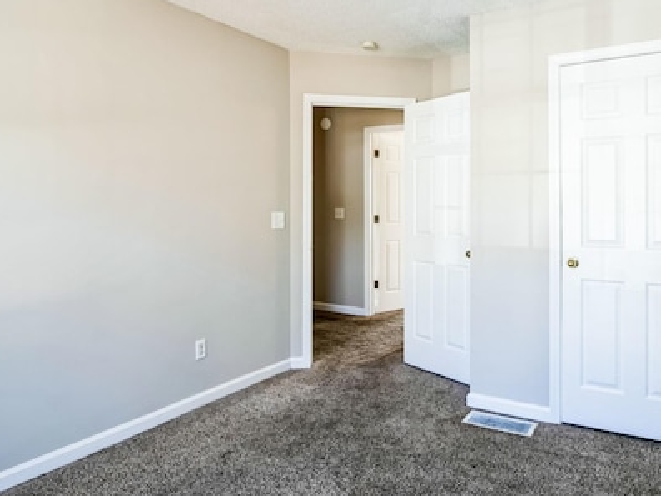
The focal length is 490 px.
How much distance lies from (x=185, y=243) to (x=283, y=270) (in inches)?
34.3

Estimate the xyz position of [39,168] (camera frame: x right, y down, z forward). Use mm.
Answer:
(-1313, -377, 2485)

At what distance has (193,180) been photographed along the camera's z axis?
3.15 meters

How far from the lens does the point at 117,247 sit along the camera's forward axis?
281 centimetres

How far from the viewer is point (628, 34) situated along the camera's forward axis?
2295 mm

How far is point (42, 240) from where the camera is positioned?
2522 millimetres

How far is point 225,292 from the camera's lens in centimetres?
341

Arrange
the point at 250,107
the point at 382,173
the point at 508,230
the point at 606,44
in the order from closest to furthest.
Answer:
the point at 606,44, the point at 508,230, the point at 250,107, the point at 382,173

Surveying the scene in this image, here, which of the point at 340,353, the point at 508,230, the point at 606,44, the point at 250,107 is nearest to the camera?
the point at 606,44

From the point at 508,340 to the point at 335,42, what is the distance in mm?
2344

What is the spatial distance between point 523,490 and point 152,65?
287 centimetres

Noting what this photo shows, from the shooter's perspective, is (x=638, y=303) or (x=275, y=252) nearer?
(x=638, y=303)

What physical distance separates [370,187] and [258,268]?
6.85 ft

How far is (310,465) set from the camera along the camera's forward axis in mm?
2466

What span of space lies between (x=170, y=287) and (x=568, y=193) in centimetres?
235

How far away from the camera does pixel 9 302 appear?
244 cm

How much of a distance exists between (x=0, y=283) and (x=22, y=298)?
0.37ft

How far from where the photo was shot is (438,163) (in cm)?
348

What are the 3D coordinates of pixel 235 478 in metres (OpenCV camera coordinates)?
(-0.40, 1.03, 2.41)

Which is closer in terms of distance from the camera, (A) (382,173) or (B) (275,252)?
(B) (275,252)

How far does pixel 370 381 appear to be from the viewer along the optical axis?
11.6ft

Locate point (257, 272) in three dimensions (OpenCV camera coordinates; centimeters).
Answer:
(-49, 16, 361)
